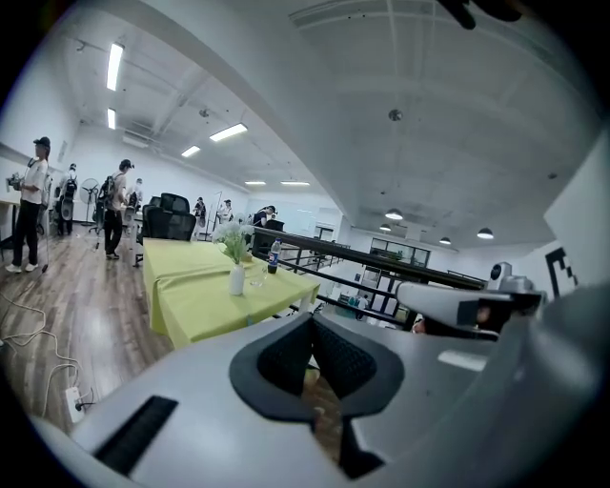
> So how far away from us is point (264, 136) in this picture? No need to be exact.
About 321 centimetres.
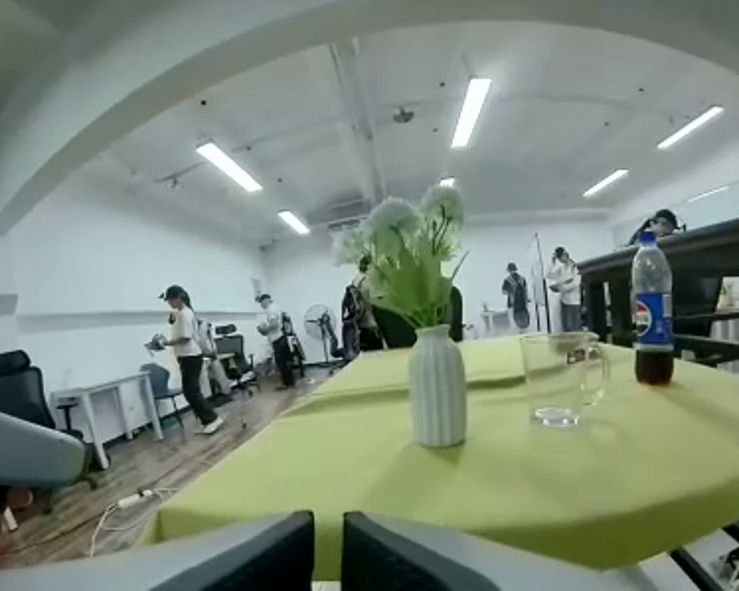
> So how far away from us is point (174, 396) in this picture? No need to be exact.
About 306 centimetres.
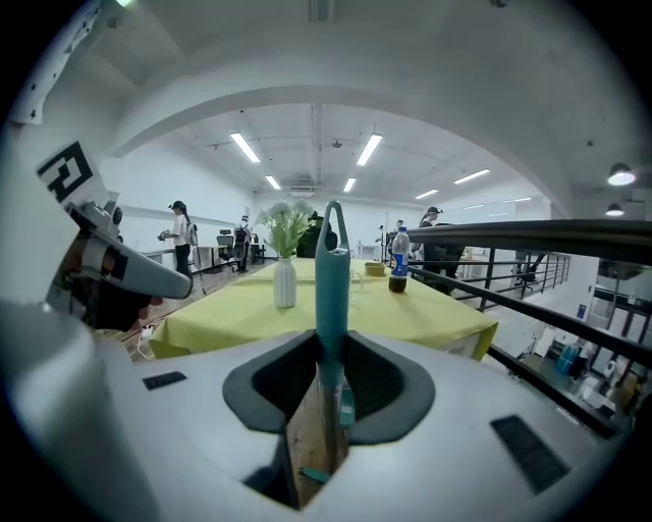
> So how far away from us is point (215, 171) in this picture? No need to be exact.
About 346 centimetres.
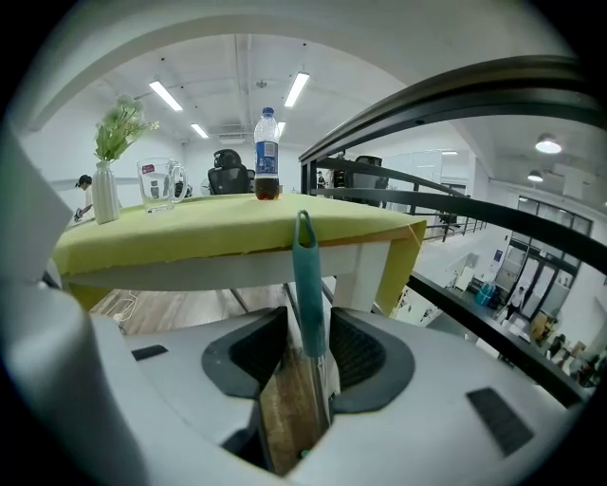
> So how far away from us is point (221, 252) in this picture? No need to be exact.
About 9 centimetres.
